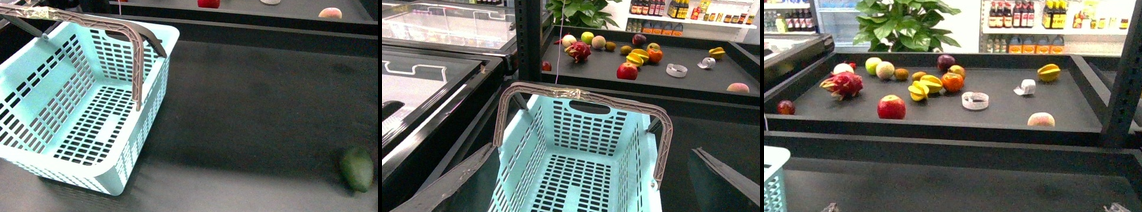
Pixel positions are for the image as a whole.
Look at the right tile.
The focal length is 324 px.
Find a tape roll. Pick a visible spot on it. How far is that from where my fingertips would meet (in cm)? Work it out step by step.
Where the fingertips would meet: pixel (966, 211), depth: about 10.0 cm
Tape roll: pixel (975, 99), depth: about 116.6 cm
Ahead = object depth - fingertip depth = 116.6 - 10.0 = 106.6 cm
Right of the fingertips: about 11.5 cm
Down from the fingertips: about -16.4 cm
Distance = sqrt(ahead^2 + right^2 + down^2) = sqrt(106.6^2 + 11.5^2 + (-16.4)^2) = 108.5 cm
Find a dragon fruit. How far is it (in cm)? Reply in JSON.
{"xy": [844, 86], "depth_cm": 119.7}
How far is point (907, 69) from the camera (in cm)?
153.1
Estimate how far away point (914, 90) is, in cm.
120.5
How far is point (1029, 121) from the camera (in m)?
0.995
